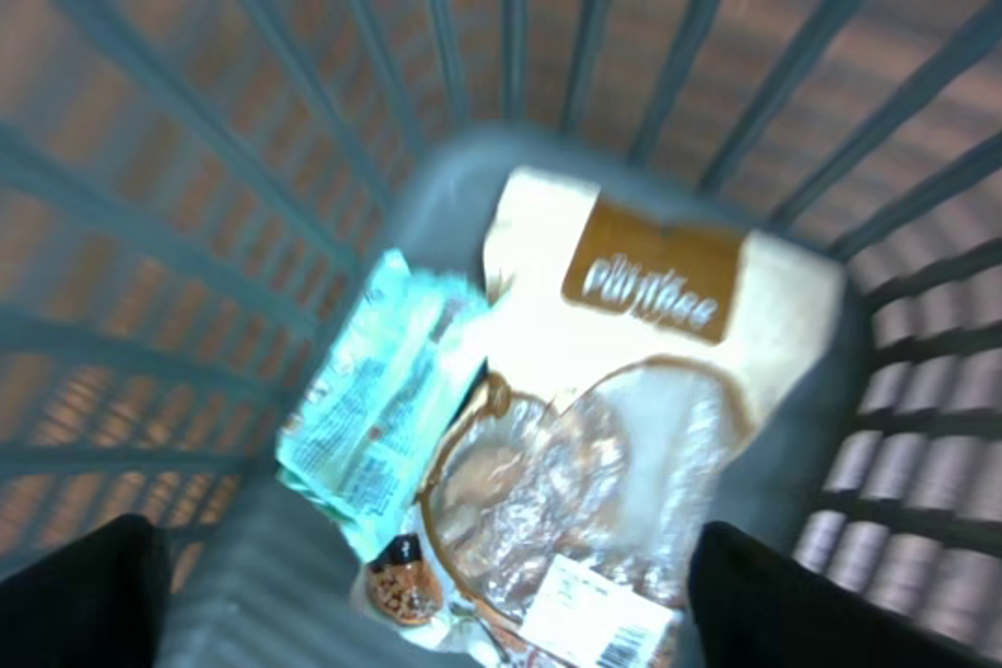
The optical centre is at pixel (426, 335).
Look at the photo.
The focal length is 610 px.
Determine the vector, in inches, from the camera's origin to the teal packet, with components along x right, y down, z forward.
(-1.0, 1.5, 10.2)
